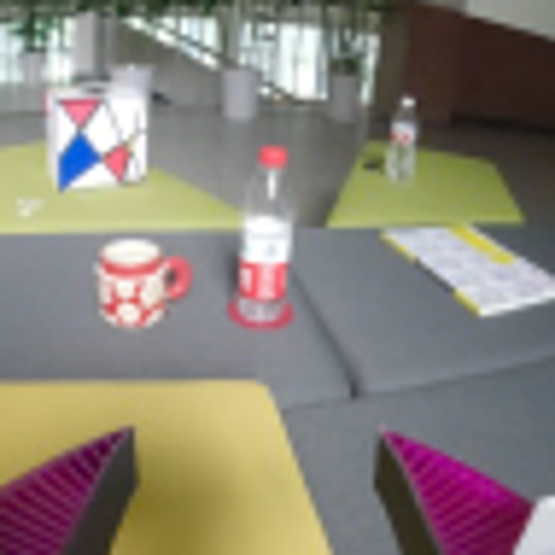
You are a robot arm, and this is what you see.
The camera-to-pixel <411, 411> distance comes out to 0.55 m.
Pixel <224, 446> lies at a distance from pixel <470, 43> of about 5.29 m.
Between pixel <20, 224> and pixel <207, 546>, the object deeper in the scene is pixel <20, 224>.
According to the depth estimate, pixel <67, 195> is 1.04 m from the camera.
